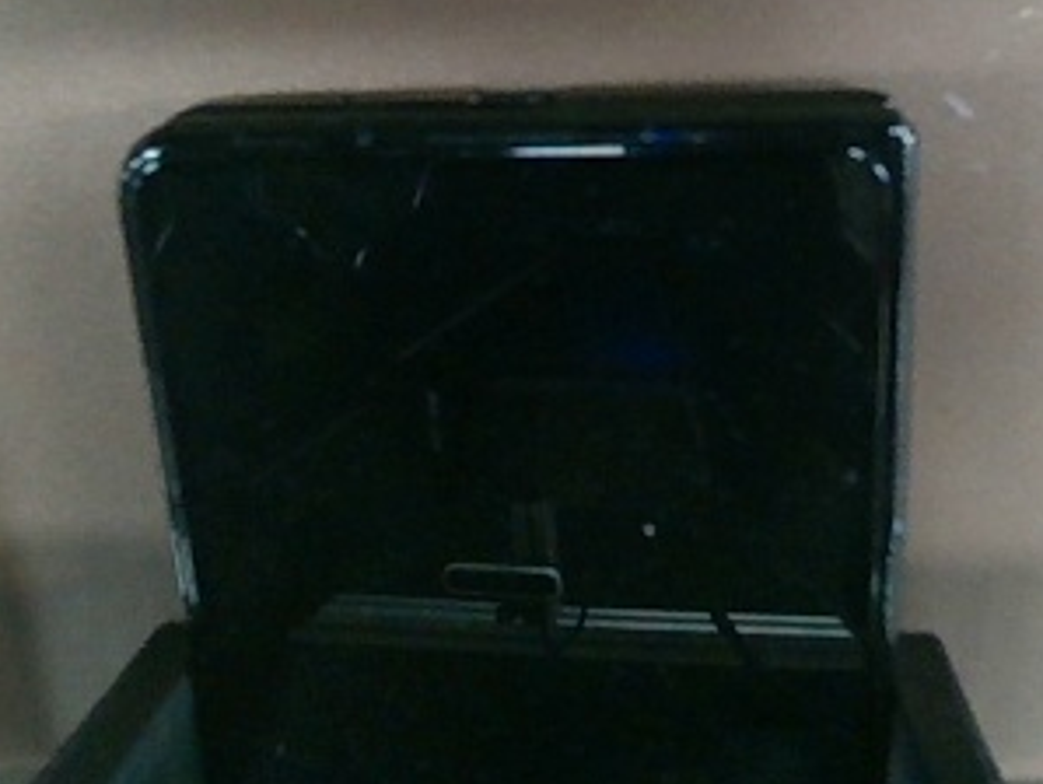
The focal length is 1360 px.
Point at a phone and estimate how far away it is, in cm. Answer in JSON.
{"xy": [526, 376], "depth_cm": 12.7}
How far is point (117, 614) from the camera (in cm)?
15.0
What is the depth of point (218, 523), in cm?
13.2
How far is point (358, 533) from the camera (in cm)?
13.2
